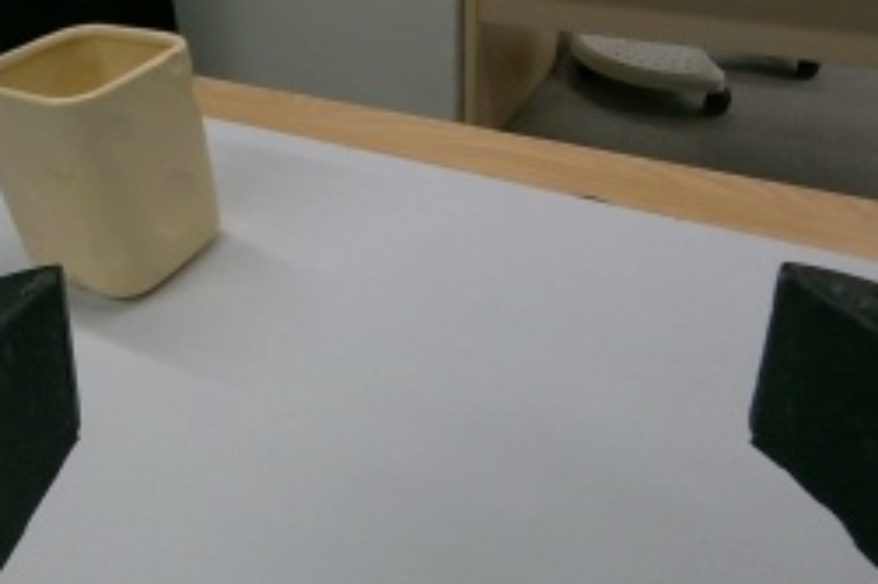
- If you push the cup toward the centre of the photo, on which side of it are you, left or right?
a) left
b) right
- a
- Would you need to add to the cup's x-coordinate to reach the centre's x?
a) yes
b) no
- a
